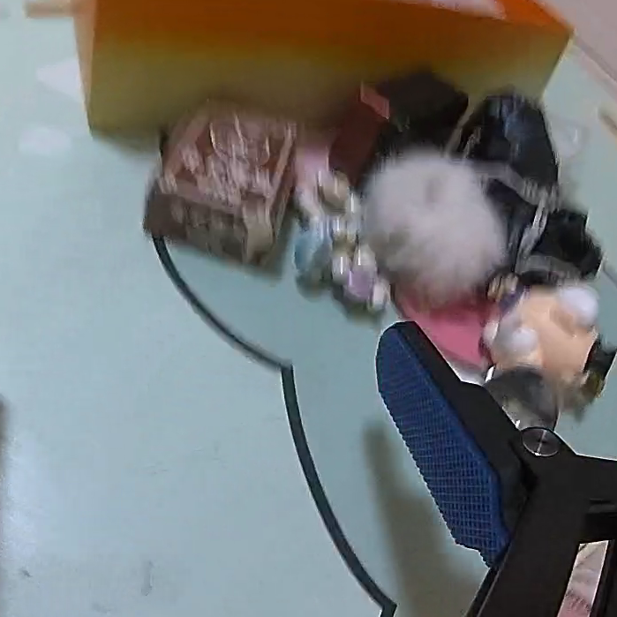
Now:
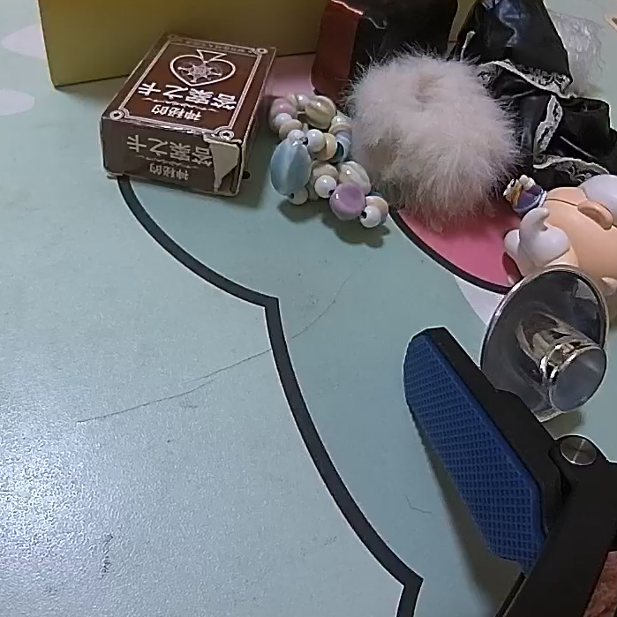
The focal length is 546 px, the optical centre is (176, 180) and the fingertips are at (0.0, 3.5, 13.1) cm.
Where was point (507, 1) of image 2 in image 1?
[514, 116]
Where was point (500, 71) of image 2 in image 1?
[498, 184]
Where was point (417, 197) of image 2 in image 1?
[414, 285]
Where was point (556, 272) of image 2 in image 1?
[523, 370]
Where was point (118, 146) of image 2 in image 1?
[162, 213]
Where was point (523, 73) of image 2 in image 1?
[518, 187]
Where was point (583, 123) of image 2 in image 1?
[562, 232]
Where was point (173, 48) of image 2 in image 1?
[214, 120]
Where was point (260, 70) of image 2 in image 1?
[292, 155]
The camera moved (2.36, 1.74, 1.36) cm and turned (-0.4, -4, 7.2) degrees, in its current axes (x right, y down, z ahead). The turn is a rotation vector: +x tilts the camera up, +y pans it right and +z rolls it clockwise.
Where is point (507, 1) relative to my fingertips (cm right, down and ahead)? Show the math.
Same point in image 1: (514, 116)
Lens distortion: too large to triangulate
Estimated depth: about 15.4 cm
Right of the camera: about 11.3 cm
Down from the camera: about -6.1 cm
Offset = (right, down, depth) - fingertips = (11.3, -6.1, 15.4) - (0.0, 3.5, 13.1) = (11.3, -9.6, 2.3) cm
Is that point where the fingertips would close? no
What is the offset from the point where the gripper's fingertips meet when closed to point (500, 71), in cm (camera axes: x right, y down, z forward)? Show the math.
Same point in image 1: (498, 184)
Lens distortion: too large to triangulate
Estimated depth: about 14.8 cm
Right of the camera: about 10.2 cm
Down from the camera: about -3.4 cm
Offset = (right, down, depth) - fingertips = (10.2, -3.4, 14.8) - (0.0, 3.5, 13.1) = (10.2, -6.9, 1.7) cm
Is that point where the fingertips would close? no
